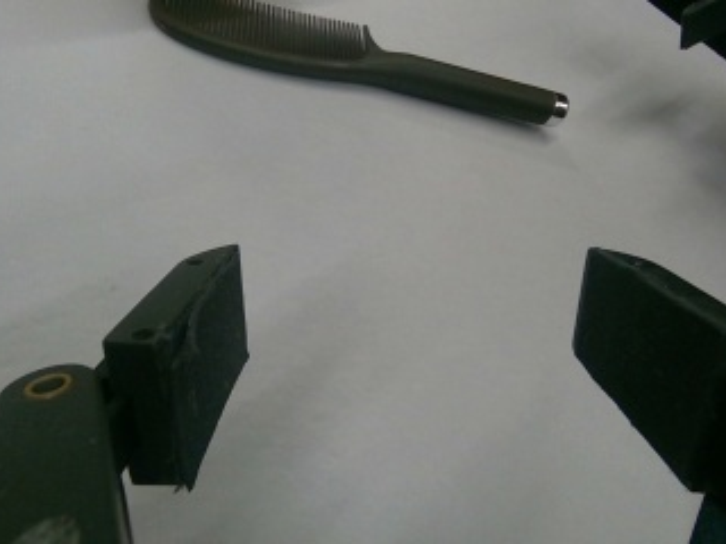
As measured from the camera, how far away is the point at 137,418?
6.8 cm

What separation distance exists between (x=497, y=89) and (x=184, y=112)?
0.523 feet

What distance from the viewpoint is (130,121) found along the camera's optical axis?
183 millimetres

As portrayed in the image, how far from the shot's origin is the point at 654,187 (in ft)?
0.989

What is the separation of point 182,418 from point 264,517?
0.073 m

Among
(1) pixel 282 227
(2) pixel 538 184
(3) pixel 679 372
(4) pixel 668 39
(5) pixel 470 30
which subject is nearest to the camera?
(3) pixel 679 372

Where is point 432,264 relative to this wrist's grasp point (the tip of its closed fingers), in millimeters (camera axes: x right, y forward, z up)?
(19, 89, 5)

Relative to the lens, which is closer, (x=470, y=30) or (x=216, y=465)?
(x=216, y=465)

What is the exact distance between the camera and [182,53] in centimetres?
21.3

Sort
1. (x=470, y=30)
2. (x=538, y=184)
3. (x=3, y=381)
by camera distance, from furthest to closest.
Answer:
(x=470, y=30) → (x=538, y=184) → (x=3, y=381)

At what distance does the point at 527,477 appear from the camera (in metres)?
0.165

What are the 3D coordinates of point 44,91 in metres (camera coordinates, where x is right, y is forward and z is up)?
(-0.115, 0.176, 0.065)

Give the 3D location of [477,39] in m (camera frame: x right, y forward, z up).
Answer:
(0.075, 0.320, 0.151)

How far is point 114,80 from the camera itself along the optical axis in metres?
0.191

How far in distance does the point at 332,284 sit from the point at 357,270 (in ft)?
0.041

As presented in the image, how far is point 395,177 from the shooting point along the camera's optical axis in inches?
8.66

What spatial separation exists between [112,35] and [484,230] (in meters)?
0.179

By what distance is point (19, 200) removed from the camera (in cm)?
15.1

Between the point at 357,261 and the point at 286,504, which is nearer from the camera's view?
the point at 286,504

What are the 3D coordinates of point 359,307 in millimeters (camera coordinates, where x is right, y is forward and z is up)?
(-1, 176, -13)

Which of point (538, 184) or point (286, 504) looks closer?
point (286, 504)

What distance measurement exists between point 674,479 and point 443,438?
101 mm

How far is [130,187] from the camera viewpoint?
168 millimetres

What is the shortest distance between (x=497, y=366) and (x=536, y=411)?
0.069ft

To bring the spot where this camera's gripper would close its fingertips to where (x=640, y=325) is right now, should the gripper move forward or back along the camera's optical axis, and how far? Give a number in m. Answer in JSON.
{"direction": "back", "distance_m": 0.028}

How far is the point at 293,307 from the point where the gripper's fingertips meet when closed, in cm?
6.5

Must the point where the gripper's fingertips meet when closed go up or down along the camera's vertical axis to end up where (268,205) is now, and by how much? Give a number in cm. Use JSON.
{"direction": "up", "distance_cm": 2.7}
